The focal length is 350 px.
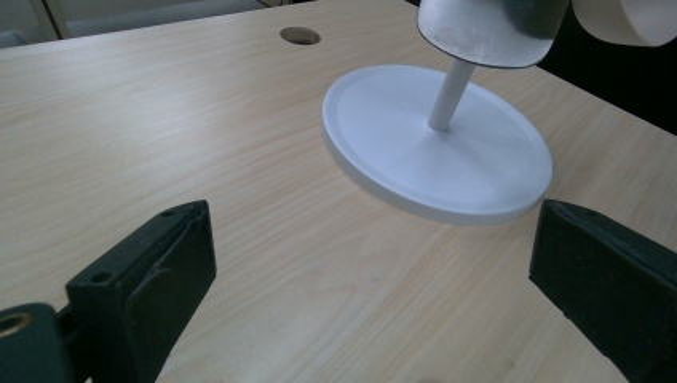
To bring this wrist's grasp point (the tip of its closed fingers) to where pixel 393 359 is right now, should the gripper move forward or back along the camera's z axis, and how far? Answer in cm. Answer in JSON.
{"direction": "forward", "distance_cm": 6.7}

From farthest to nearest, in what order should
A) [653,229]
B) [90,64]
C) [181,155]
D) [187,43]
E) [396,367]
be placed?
[187,43] → [90,64] → [653,229] → [181,155] → [396,367]

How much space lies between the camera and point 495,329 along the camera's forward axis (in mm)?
200

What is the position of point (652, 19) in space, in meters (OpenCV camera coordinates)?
(0.146, -0.080, 0.161)

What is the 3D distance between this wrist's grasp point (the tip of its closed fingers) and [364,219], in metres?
0.128

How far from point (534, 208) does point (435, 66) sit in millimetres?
224

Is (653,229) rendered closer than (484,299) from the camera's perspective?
No

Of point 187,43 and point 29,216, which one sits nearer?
point 29,216

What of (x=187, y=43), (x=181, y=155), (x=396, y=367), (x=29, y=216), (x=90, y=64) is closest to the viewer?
(x=396, y=367)

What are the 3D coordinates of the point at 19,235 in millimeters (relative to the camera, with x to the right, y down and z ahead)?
(-179, 25, 194)

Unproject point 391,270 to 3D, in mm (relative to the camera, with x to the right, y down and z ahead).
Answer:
(33, 49, 217)

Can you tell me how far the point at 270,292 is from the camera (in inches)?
7.66

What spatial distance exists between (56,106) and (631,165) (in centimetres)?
51.9

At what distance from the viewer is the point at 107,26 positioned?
49.06 inches

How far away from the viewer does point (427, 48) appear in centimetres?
45.3

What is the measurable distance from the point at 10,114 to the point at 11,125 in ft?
0.046

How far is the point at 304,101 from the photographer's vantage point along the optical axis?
325mm

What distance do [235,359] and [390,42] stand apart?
0.409 metres

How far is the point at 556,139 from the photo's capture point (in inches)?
13.83

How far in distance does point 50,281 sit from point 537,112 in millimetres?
444

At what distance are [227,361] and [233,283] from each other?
0.042 metres

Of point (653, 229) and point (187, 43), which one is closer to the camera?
point (653, 229)

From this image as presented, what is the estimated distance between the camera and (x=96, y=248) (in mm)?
196

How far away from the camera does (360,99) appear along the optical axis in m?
0.321

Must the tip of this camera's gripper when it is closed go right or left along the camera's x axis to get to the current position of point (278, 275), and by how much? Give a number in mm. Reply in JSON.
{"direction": "left", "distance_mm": 45}

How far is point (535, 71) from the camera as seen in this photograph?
1.515 feet

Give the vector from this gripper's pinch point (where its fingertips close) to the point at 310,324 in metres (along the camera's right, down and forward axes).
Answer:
(-0.025, 0.064, 0.073)
